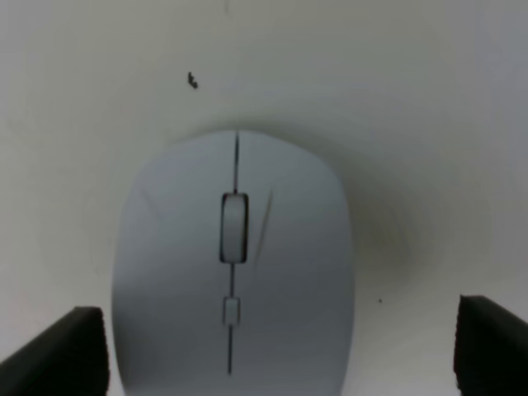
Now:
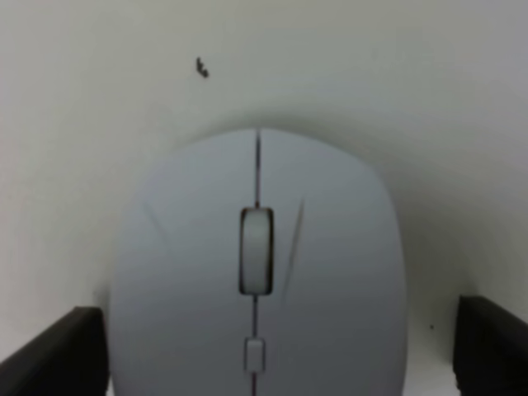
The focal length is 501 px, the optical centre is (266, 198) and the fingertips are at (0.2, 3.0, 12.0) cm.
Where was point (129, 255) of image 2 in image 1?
[130, 230]
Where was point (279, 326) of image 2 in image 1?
[251, 286]
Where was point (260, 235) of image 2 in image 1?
[237, 215]
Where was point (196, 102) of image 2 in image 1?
[187, 109]
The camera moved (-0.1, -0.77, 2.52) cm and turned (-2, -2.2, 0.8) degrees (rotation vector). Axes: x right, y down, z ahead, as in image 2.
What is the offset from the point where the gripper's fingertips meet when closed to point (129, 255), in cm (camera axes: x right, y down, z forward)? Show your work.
In image 1: (130, 230)
Lens distortion: small
Without the rotation = (130, 230) rotated by (2, 2.2, -0.8) degrees = (151, 214)
Shift in y = 214 − 255 = -41 px
Pixels from centre = 214 − 198 = 16 px
Depth = (focal length × move down − pixels from centre × move ahead) / shift = (501 × (-0.77) − 16 × 2.52) / (-41) = (-385.77 − 40.32) / (-41) = -426.09 / (-41) = 10.4 cm
Right of the camera = (x − centre x) × depth / focal length = (129 − 266) × 10.4 / 501 = -2.8 cm
Down from the camera = (y − centre y) × depth / focal length = (255 − 198) × 10.4 / 501 = 1.2 cm
Offset = (right, down, depth) − fingertips = (-2.8, 1.2, 10.4) − (0.2, 3.0, 12.0) = (-3.0, -1.8, -1.6) cm
Would the fingertips close on that exact spot? no
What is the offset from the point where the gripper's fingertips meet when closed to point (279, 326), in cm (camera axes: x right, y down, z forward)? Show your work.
In image 1: (251, 286)
Lens distortion: small
Without the rotation = (251, 286) rotated by (2, 2.2, -0.8) degrees = (271, 268)
Shift in y = 268 − 326 = -58 px
Pixels from centre = 268 − 198 = 70 px
Depth = (focal length × move down − pixels from centre × move ahead) / shift = (501 × (-0.77) − 70 × 2.52) / (-58) = (-385.77 − 176.4) / (-58) = -562.17 / (-58) = 9.7 cm
Right of the camera = (x − centre x) × depth / focal length = (279 − 266) × 9.7 / 501 = 0.3 cm
Down from the camera = (y − centre y) × depth / focal length = (326 − 198) × 9.7 / 501 = 2.5 cm
Offset = (right, down, depth) − fingertips = (0.3, 2.5, 9.7) − (0.2, 3.0, 12.0) = (0.1, -0.5, -2.3) cm
Would the fingertips close on that exact spot? maybe
